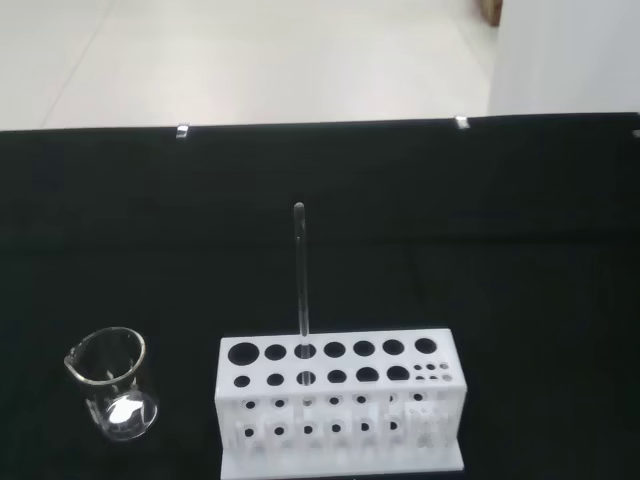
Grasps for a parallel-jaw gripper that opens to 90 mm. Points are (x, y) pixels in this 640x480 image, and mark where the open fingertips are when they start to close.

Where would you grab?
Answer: [[63, 392], [158, 355]]

